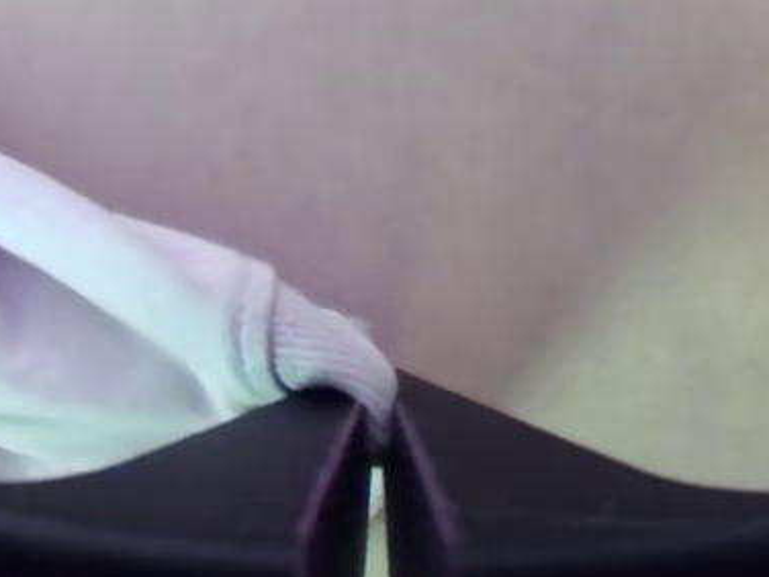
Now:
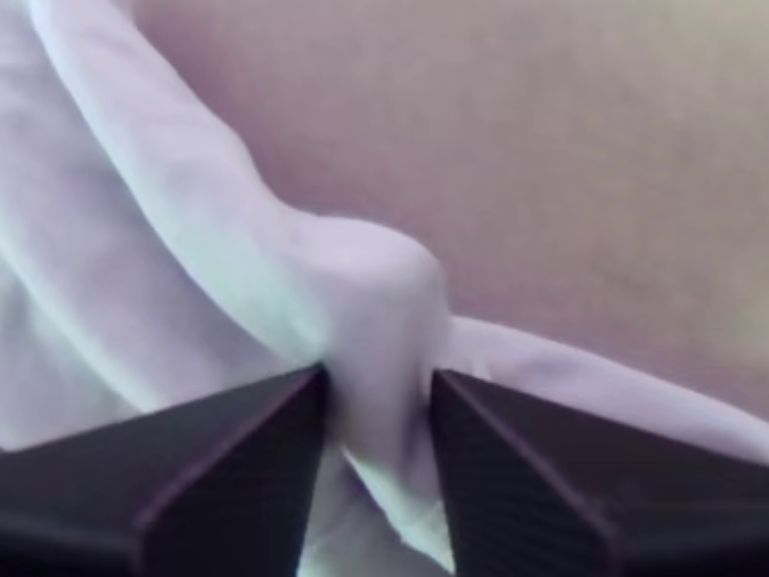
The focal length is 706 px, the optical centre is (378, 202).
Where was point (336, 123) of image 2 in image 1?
[4, 1]
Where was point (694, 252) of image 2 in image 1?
out of view
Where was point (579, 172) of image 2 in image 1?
out of view
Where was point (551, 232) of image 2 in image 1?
[110, 0]
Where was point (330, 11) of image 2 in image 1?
out of view
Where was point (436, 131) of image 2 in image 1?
out of view
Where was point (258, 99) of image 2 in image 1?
out of view
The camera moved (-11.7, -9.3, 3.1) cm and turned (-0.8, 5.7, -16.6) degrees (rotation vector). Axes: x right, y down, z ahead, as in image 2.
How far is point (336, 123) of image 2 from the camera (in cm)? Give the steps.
Same point in image 1: (4, 1)
Lens distortion: too large to triangulate
Depth by eye ≈ 17.3 cm
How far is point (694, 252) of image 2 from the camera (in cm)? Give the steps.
Same point in image 1: out of view, so can't triangulate
Depth by eye ≈ 14.5 cm
